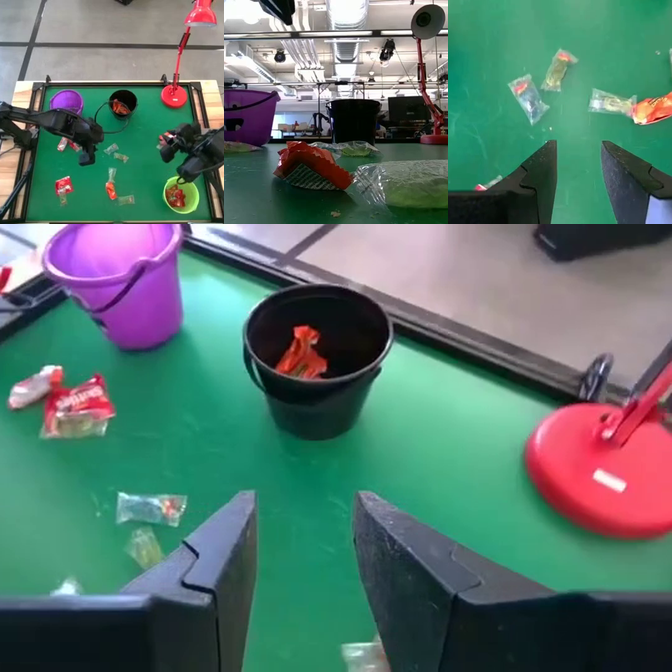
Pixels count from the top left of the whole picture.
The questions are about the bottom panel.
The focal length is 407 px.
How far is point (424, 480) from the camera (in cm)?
42.6
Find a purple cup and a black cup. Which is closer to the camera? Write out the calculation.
Purple cup: pixel (117, 280), depth ~ 43.8 cm
Black cup: pixel (319, 355), depth ~ 49.3 cm
Depths: 43.8 < 49.3
Closer to the camera: purple cup
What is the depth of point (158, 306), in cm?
50.7
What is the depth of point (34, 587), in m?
0.39
